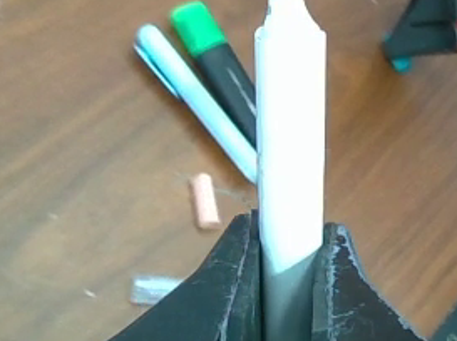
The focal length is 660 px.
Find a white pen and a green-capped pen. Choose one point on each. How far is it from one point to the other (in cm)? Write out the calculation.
White pen: pixel (290, 39), depth: about 10.8 cm
Green-capped pen: pixel (226, 79), depth: about 41.8 cm
Offset in the image plane: about 6.1 cm
Depth offset = 41.8 - 10.8 = 31.0 cm
Total distance = sqrt(offset in the image plane^2 + depth offset^2) = sqrt(6.1^2 + 31.0^2) = 31.6 cm
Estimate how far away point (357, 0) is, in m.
0.521
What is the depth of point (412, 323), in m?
0.416
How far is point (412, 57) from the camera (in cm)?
52.1
